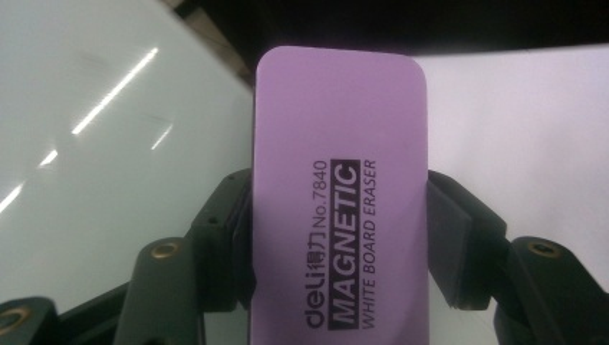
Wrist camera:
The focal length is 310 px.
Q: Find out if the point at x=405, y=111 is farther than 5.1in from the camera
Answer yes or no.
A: No
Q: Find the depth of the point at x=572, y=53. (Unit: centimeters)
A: 33.9cm
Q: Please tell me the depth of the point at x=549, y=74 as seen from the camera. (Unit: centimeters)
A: 33.5cm
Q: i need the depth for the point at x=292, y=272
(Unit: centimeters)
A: 7.6cm
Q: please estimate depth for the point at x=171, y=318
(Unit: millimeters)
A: 47mm
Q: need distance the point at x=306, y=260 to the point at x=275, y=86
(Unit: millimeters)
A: 45mm
